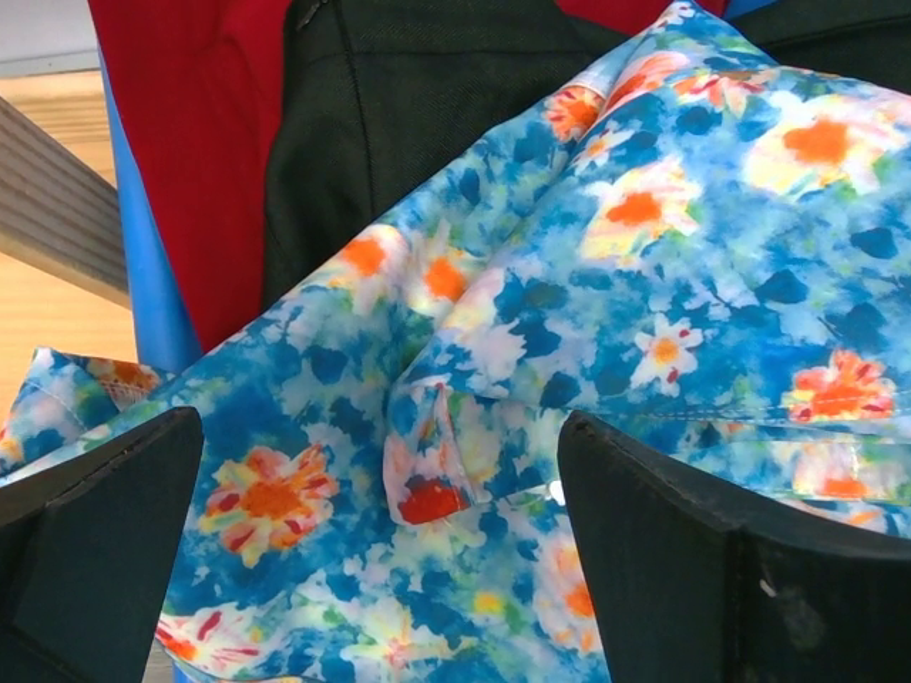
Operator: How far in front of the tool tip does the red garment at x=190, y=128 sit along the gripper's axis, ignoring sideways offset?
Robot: 14.7 centimetres
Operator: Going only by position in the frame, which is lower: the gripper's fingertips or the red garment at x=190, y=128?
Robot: the gripper's fingertips
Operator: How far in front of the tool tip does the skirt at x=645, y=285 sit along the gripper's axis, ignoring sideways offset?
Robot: 4.4 centimetres
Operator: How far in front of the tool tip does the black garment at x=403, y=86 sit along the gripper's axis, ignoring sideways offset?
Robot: 11.7 centimetres
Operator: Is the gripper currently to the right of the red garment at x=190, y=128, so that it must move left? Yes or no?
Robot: yes
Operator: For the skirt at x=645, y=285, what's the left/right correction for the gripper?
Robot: 7.7 centimetres right
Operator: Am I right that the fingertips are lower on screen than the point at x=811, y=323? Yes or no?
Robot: yes
